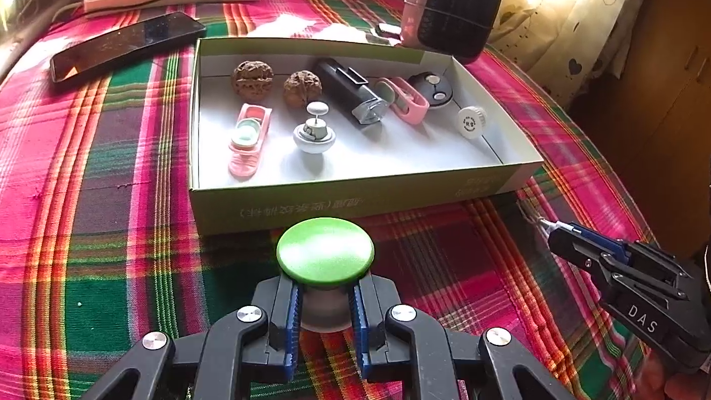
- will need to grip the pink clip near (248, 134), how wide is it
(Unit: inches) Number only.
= 0.7
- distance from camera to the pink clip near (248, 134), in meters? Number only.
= 0.163
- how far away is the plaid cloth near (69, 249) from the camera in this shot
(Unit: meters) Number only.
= 0.119
